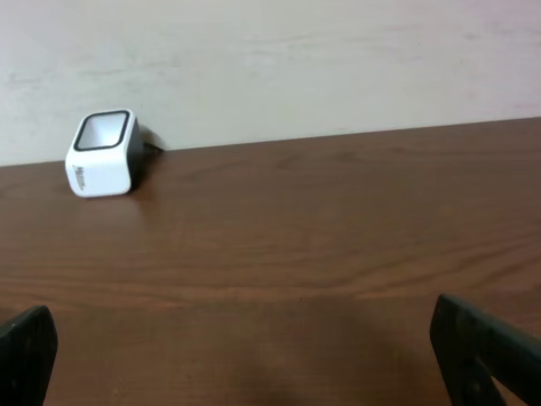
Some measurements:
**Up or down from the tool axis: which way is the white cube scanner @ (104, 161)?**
Down.

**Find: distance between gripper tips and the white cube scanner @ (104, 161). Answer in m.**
Roughly 0.423m.

